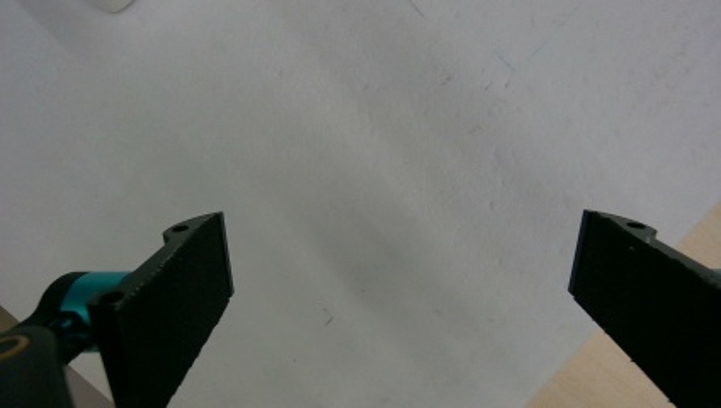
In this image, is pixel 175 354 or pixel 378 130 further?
pixel 378 130

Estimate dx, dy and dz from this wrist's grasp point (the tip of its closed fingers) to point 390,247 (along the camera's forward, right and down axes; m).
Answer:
(0.067, 0.006, 0.015)

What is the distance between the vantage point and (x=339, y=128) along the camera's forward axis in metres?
0.18

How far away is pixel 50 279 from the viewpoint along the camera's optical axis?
17.1 cm

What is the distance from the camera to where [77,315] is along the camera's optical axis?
6.7 centimetres

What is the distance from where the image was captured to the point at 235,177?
0.17 m

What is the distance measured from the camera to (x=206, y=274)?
0.09m

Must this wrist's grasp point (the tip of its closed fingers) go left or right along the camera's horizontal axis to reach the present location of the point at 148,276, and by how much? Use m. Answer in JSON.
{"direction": "left", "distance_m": 0.048}

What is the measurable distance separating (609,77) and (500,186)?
0.254ft

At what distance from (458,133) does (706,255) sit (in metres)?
0.14

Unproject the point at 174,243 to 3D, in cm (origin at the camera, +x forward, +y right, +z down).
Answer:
(8.0, -4.0, 0.9)

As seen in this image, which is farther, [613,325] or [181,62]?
[181,62]

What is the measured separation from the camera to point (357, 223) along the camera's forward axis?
0.584 ft

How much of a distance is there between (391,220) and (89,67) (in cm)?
15.8

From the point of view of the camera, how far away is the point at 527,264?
0.18 m

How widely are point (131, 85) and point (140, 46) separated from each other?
0.73 inches

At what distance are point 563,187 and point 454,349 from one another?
97mm

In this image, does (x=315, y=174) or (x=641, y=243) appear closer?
(x=641, y=243)

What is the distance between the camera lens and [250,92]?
0.17m

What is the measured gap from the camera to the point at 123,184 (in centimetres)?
17.2

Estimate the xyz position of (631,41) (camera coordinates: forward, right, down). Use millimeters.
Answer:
(182, 135, -81)

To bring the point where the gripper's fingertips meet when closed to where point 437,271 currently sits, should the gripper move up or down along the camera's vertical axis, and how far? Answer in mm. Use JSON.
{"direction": "down", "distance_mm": 27}

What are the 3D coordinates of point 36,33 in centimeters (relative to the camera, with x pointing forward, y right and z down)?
(16.8, -14.8, -7.8)

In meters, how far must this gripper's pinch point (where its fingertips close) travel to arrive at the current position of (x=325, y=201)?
0.07

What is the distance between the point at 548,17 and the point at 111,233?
234 mm
